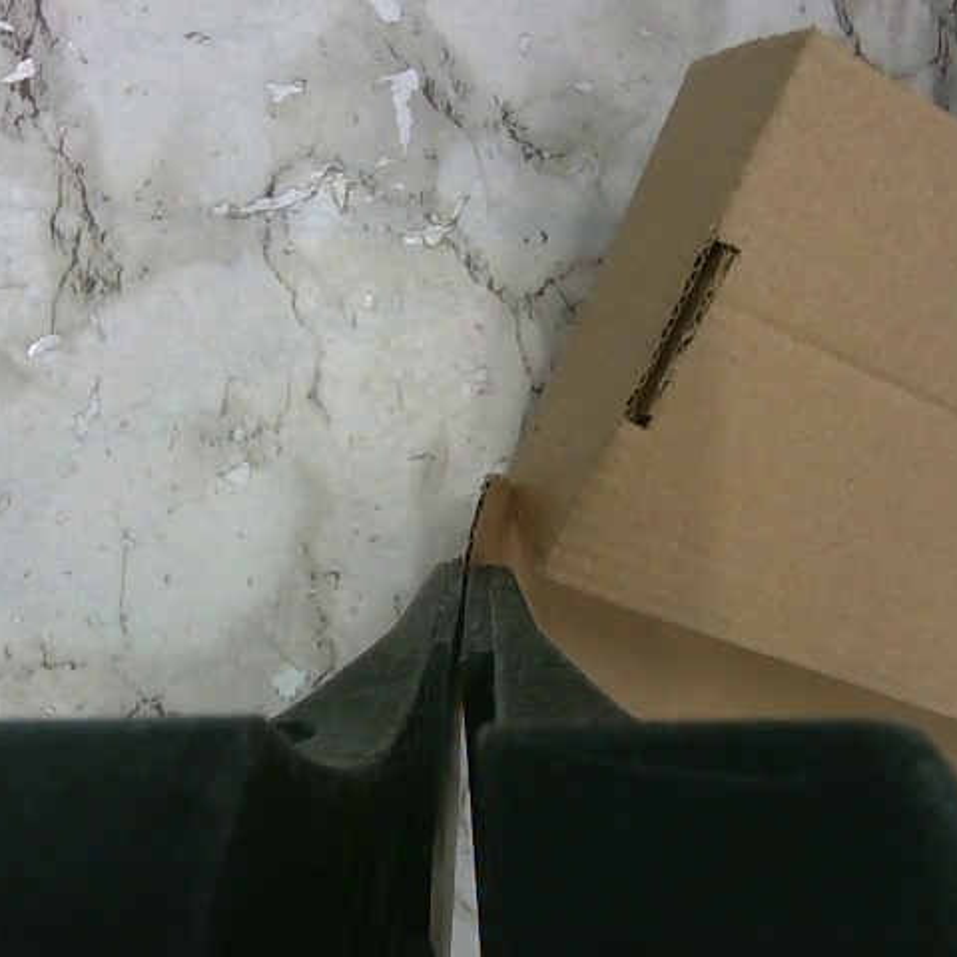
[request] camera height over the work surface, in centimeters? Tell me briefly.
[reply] The camera is 17.1 cm above the work surface.
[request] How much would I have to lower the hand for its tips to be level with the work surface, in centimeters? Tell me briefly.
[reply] To bring its tips level with the work surface, the hand must descend 2.5 cm.
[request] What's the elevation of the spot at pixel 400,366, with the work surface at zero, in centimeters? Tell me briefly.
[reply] The spot at pixel 400,366 is 0.0 cm above the work surface.
